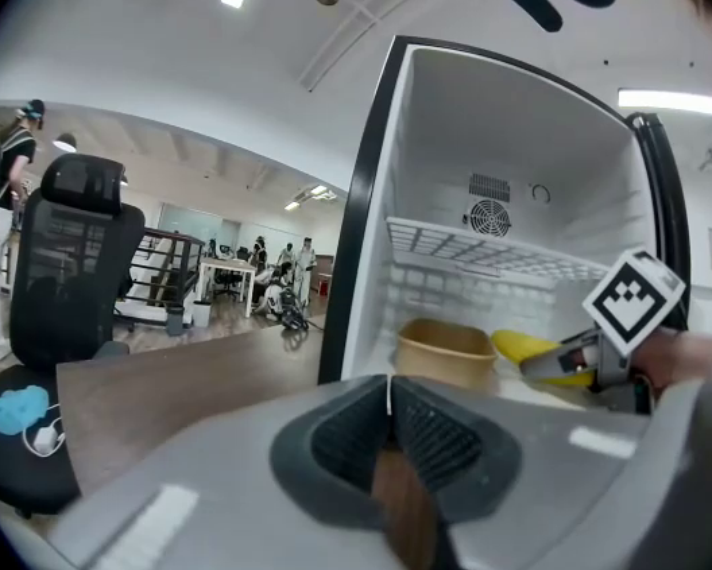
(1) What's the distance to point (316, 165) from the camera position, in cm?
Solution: 270 centimetres.
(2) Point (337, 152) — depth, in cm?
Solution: 286 centimetres.
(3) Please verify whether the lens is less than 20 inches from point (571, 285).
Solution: Yes.
